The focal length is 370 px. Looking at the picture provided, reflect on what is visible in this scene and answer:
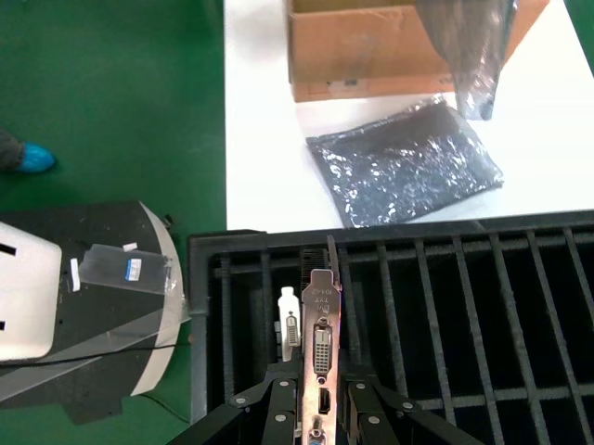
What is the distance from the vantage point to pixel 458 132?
53.5 centimetres

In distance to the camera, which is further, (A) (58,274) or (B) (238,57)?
(A) (58,274)

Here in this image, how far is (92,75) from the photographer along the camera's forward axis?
1423 millimetres

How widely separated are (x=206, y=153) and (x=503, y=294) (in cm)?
115.0

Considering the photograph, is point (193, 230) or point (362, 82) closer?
point (362, 82)

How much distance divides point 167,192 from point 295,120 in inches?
33.25

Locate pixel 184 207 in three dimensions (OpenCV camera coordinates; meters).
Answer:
(-0.395, -0.061, 1.253)

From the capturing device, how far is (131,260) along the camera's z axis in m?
0.948

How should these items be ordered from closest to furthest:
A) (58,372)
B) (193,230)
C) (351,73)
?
(351,73)
(58,372)
(193,230)

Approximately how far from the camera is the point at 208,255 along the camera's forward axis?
344 mm

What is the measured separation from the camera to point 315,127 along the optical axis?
557mm

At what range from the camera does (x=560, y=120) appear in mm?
562

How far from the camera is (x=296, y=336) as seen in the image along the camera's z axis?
1.057 ft

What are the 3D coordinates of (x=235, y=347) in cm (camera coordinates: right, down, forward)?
(-6.2, 11.9, 35.2)

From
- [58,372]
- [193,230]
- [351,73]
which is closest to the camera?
[351,73]

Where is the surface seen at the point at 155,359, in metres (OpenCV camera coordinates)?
(-0.360, 0.337, 0.906)

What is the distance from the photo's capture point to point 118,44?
1468mm

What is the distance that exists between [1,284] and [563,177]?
41.83 inches

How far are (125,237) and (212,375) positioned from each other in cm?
75.6

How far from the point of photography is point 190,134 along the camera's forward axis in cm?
134.3

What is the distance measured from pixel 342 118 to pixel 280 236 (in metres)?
0.287

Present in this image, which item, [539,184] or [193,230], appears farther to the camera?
[193,230]

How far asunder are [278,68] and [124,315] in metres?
0.707
